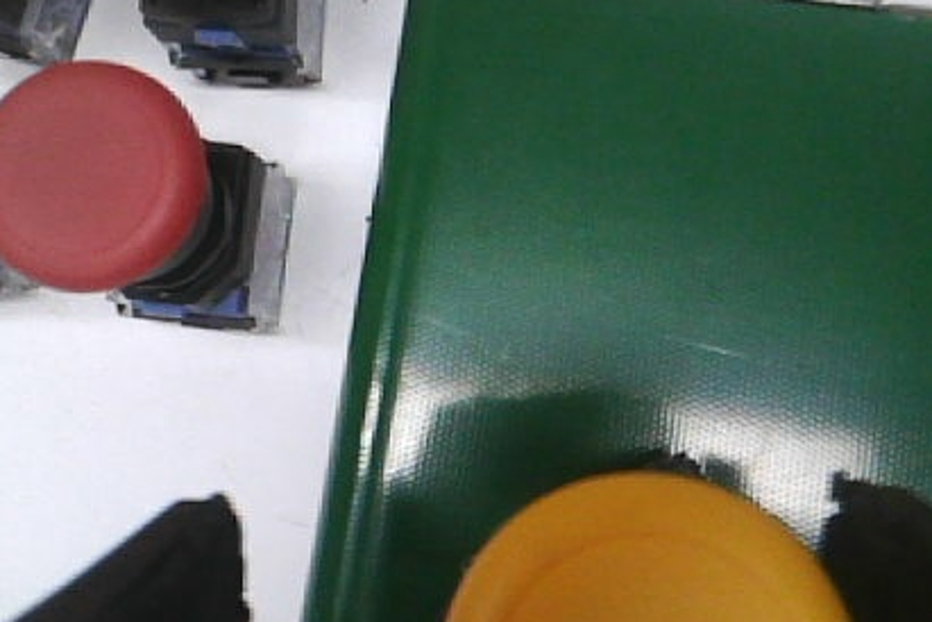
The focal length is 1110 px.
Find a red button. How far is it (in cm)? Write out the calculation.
Pixel: (85, 166)
Edge pixels: (6, 260), (171, 95)
Size in the image = sqrt((171 - 6)^2 + (260 - 95)^2) = 233 px
Actual size: about 3.7 cm
Depth = focal length * actual size / size in the image = 1110 * 3.7 / 233 = 17.6 cm
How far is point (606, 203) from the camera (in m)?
0.183
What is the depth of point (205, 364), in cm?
25.3
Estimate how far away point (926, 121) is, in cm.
18.2
